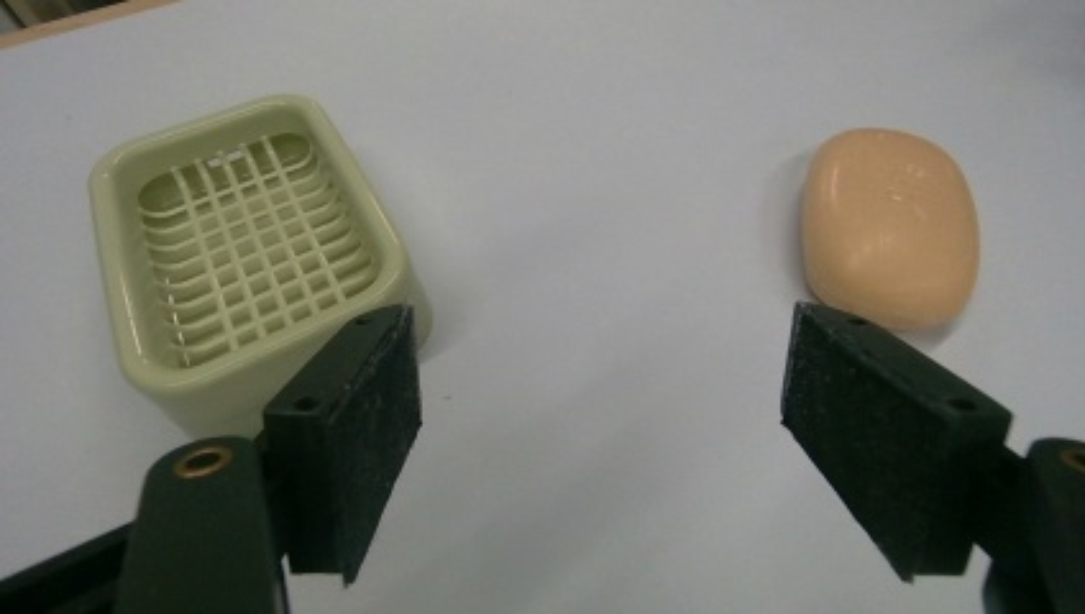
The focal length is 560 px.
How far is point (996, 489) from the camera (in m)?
0.064
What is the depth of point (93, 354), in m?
0.190
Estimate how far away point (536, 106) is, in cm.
26.5
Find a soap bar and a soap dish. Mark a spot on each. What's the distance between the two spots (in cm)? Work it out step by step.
Soap bar: at (891, 228), depth ≈ 18.5 cm
Soap dish: at (246, 257), depth ≈ 19.0 cm
Offset in the image plane ≈ 21.9 cm
Depth offset = 19.0 - 18.5 = 0.5 cm
Straight-line distance = sqrt(offset in the image plane^2 + depth offset^2) = sqrt(21.9^2 + 0.5^2) = 21.9 cm
